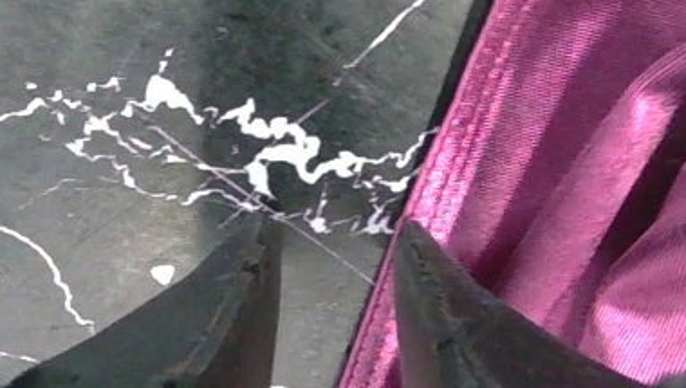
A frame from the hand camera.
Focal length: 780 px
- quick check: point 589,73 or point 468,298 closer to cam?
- point 468,298
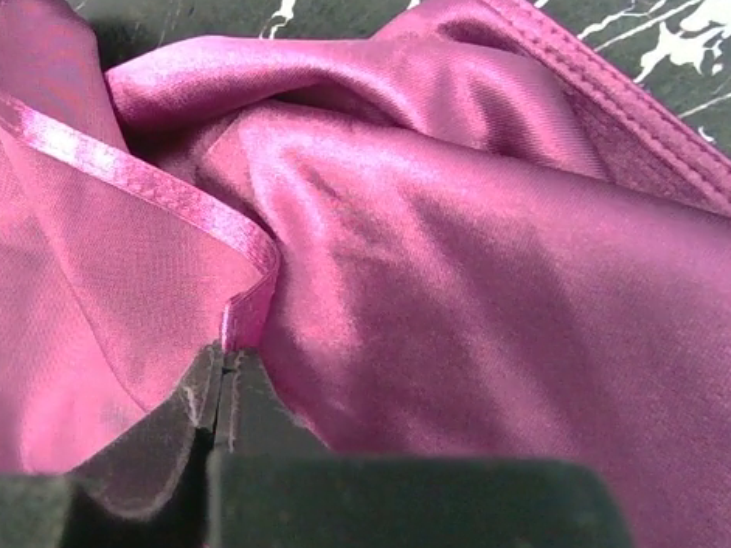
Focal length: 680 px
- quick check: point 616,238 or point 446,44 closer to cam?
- point 616,238
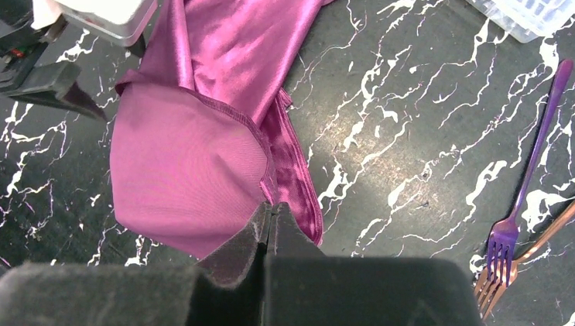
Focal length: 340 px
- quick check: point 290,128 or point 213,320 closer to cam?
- point 213,320
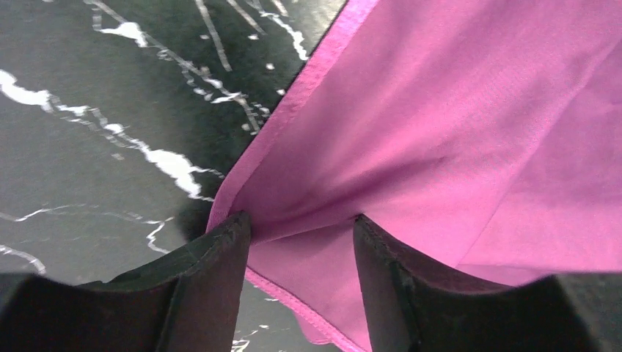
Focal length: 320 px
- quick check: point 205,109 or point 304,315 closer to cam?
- point 205,109
